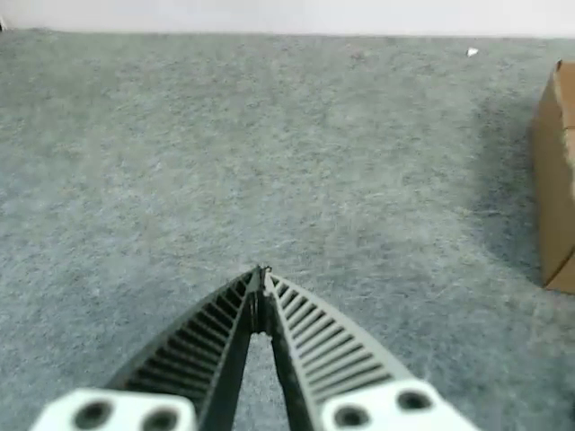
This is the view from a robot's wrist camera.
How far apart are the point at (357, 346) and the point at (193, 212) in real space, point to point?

21 cm.

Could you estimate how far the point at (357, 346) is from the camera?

9 cm.

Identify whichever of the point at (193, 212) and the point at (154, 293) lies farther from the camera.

The point at (193, 212).

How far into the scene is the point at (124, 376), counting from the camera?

8 cm.

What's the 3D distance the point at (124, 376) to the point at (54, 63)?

47 cm.

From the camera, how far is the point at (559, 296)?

22 cm.

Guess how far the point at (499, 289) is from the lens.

22 cm.

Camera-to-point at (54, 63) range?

45 cm.

